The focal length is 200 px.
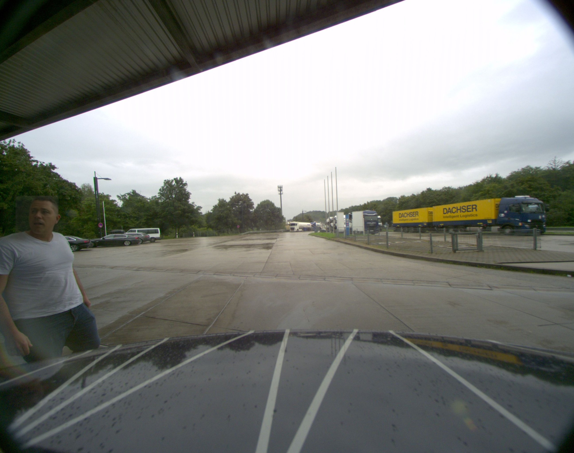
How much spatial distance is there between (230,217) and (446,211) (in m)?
46.3

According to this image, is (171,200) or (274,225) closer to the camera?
(171,200)

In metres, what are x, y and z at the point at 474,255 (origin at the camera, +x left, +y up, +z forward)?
(-7.95, -1.15, 8.59)

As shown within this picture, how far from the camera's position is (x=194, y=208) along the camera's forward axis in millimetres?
43639

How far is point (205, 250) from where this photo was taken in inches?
615

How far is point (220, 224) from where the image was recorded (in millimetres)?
55226

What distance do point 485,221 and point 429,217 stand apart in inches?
305

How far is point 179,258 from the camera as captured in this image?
38.0 feet

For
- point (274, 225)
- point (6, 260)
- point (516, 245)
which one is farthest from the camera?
point (274, 225)

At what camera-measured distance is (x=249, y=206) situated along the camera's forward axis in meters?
59.8

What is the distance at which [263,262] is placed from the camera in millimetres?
9575

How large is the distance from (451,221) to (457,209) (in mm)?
1803

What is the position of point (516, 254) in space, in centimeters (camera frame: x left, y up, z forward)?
(-961, -108, 849)

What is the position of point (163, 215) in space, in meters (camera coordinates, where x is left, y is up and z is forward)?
(24.76, 2.55, 40.09)

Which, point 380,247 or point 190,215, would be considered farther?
point 190,215

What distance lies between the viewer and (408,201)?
184 ft

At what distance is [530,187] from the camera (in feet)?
114

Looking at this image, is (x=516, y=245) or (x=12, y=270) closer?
(x=12, y=270)

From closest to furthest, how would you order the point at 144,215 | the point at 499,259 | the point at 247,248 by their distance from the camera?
the point at 499,259 → the point at 247,248 → the point at 144,215

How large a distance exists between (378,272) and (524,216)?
23287mm

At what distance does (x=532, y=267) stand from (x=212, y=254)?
46.7ft

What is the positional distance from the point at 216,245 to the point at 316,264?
14340 mm

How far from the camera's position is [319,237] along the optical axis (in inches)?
1137
